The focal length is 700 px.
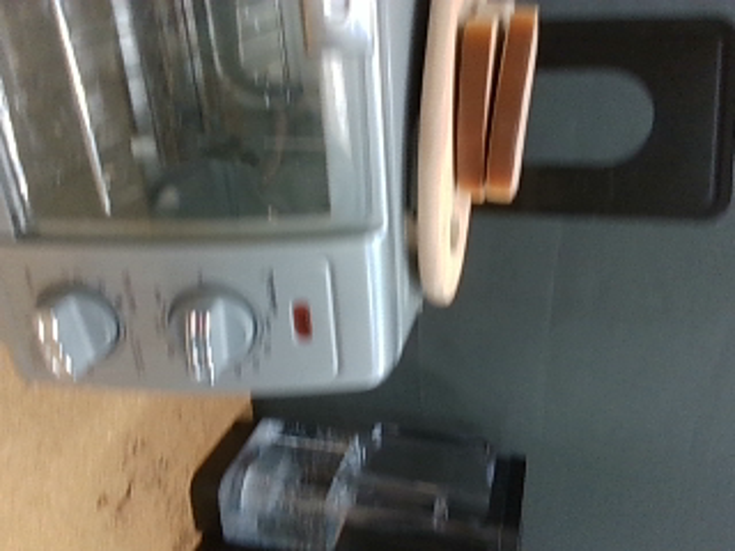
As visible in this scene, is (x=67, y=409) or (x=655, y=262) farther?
(x=655, y=262)

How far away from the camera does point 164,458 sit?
617 millimetres

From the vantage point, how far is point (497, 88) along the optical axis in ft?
1.01

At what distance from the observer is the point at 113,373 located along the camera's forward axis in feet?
1.06

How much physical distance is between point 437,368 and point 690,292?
0.794 feet

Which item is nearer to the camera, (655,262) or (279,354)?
(279,354)

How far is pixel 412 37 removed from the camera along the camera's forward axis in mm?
301

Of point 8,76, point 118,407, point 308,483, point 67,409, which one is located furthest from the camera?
point 308,483

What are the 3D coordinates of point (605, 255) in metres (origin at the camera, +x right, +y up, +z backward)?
(0.190, 0.014, -0.592)

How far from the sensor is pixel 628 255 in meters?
0.59

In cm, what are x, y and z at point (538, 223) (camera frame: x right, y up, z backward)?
(13.6, 4.1, -59.7)

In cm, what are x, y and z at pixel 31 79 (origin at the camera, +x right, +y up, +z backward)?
(-14.9, 8.3, -30.3)

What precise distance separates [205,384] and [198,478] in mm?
392

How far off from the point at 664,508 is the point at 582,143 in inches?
14.98

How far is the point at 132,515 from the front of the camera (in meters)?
0.58

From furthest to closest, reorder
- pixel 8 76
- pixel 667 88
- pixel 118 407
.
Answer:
pixel 118 407 → pixel 667 88 → pixel 8 76

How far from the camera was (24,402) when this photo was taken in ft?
1.46

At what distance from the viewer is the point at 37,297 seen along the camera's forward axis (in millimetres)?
311

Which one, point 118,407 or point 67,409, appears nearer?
point 67,409

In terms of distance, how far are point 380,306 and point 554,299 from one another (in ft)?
1.16

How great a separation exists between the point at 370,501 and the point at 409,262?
1.387ft

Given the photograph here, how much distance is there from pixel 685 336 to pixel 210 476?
0.45m

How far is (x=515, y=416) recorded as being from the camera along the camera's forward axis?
2.298 feet
